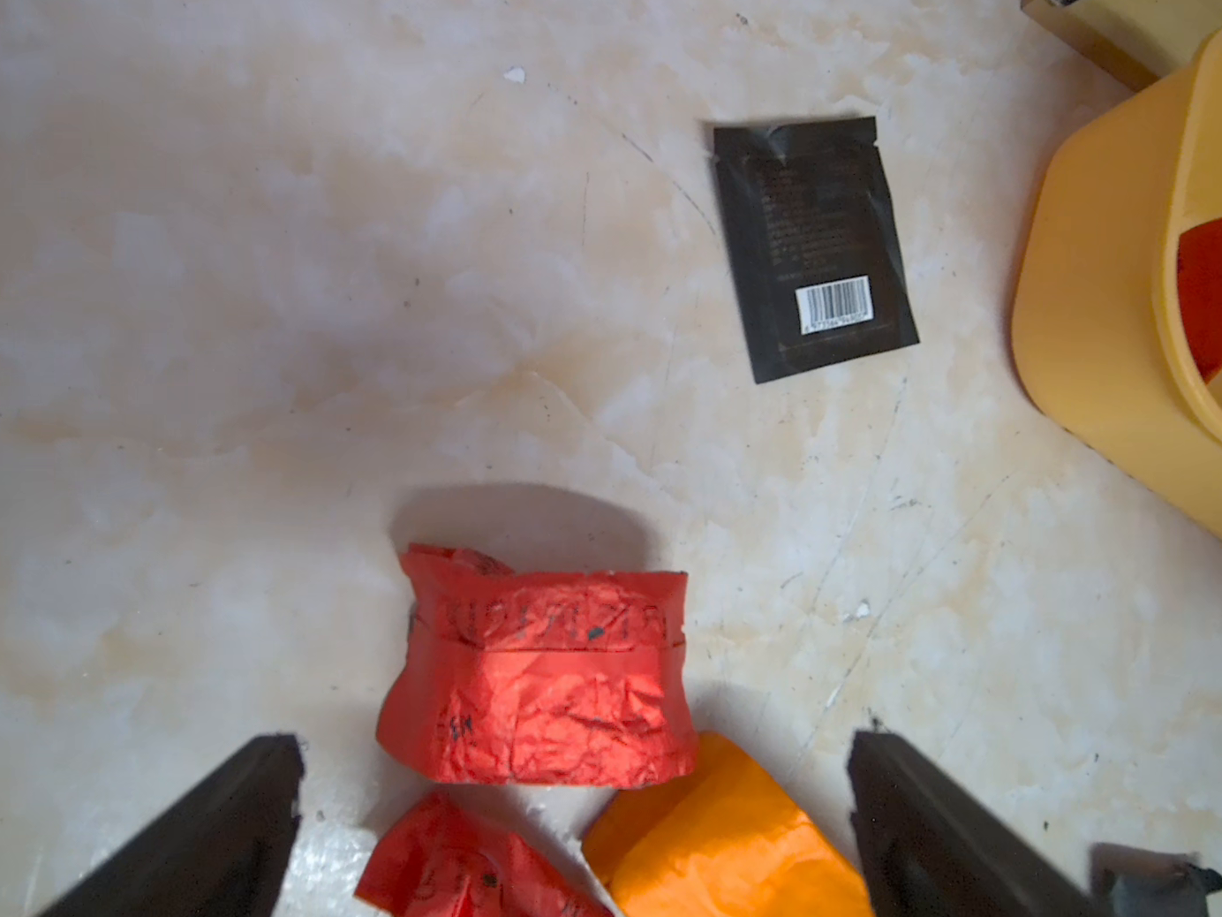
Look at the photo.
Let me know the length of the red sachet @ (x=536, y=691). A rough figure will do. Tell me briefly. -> At its longest, the red sachet @ (x=536, y=691) measures roughly 81 millimetres.
